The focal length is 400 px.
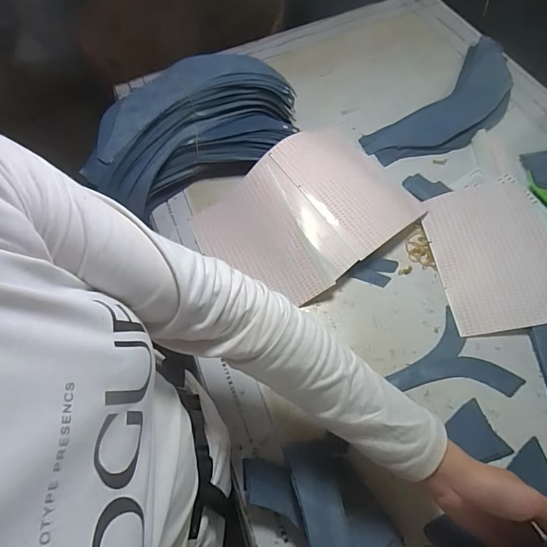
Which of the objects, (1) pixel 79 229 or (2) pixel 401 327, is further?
(2) pixel 401 327

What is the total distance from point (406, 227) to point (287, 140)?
214mm

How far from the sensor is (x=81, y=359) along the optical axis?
216mm

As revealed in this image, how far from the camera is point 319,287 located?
0.536 metres

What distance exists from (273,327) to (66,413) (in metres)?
0.181

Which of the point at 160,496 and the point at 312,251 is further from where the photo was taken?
the point at 312,251

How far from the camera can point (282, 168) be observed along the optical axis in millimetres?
575

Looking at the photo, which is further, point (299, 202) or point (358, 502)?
point (299, 202)

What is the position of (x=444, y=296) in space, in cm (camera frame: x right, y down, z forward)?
(22.7, 2.8, 55.6)

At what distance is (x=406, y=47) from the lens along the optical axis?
772mm

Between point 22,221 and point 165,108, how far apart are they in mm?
364

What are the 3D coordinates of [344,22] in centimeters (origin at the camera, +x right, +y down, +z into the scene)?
(15.1, -53.6, 81.2)

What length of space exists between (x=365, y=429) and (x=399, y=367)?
0.568 ft

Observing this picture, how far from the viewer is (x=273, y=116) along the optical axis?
1.959 ft

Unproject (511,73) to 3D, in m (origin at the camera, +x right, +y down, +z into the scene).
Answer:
(0.428, -0.364, 0.713)

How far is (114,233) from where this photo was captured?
26.4 cm

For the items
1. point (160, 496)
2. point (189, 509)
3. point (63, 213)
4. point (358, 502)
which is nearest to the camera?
point (63, 213)

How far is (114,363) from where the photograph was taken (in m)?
0.233

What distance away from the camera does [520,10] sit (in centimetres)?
83.6

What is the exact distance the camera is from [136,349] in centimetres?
25.1

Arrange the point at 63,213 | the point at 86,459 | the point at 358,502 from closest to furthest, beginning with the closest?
the point at 86,459, the point at 63,213, the point at 358,502

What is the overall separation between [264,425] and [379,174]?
395 mm

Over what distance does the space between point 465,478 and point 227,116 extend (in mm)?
509
